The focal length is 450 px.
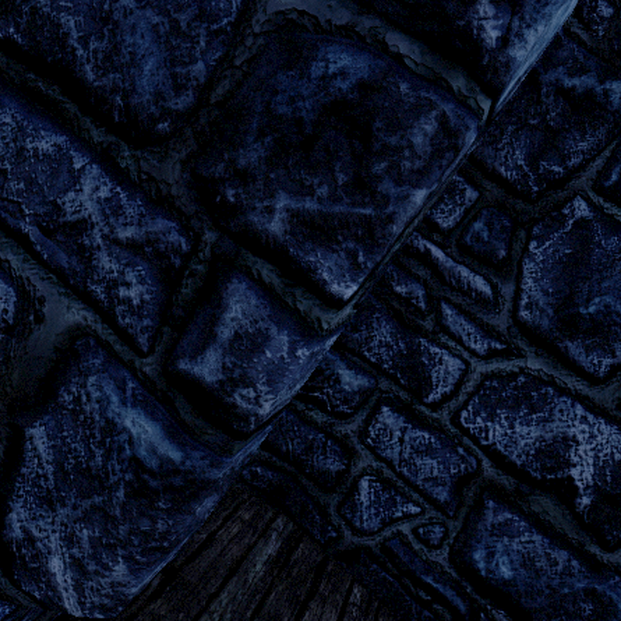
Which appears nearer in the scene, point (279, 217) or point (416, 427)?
point (279, 217)

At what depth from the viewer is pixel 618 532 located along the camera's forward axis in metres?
2.38

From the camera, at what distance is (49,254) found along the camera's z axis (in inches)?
54.9

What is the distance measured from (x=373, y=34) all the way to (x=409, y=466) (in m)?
2.33

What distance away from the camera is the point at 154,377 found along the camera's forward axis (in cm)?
130

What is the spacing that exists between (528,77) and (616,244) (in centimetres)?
101

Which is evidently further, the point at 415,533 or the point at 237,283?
the point at 415,533

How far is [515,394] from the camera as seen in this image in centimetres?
251

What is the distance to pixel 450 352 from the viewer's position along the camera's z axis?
2.61 metres

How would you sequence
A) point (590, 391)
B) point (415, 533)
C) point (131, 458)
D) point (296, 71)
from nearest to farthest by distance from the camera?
point (296, 71) < point (131, 458) < point (590, 391) < point (415, 533)

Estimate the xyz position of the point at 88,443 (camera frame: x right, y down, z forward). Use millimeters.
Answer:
(-664, 396, 1374)

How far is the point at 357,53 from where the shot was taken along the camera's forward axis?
3.59ft

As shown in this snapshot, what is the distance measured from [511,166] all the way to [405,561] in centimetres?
240

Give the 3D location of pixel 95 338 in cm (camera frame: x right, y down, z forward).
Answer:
(-64, 8, 135)

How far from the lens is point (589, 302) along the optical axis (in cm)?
238

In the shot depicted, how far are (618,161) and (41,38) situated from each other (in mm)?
2647

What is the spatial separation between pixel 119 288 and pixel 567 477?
2482 mm

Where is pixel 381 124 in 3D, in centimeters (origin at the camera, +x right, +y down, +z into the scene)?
(18, -46, 109)

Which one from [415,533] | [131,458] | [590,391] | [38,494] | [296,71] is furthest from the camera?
[415,533]

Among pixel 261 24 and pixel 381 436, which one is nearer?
pixel 261 24

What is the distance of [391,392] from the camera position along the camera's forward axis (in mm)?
2714

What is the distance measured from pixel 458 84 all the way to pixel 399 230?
0.38 meters

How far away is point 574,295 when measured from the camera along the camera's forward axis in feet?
7.88
